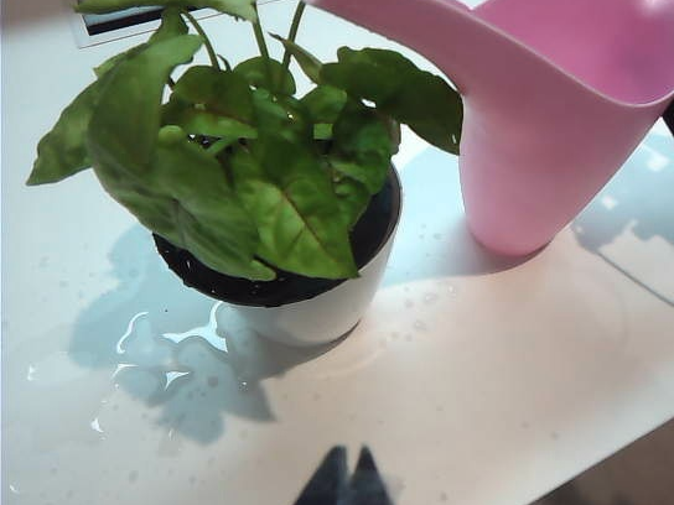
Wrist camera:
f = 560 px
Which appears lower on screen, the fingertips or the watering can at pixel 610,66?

the fingertips

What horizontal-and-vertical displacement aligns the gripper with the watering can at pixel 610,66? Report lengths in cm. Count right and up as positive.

+14.2, +0.1

